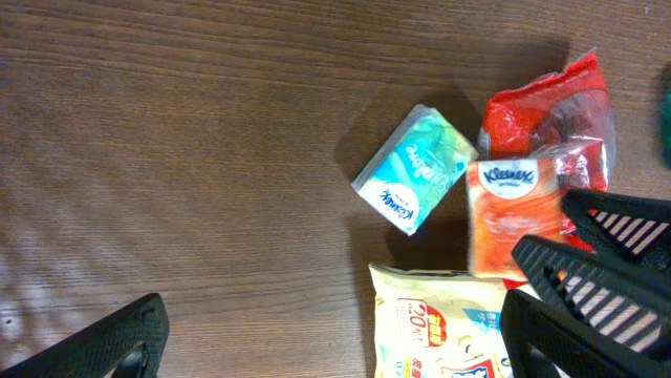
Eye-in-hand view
Input: Estimate the physical length of the teal tissue pack at (404, 182) from the picture.
Output: 7.5 centimeters end to end.
Input: What's the actual width across the teal tissue pack at (404, 182)?
Output: I'd put it at 5.3 centimeters.
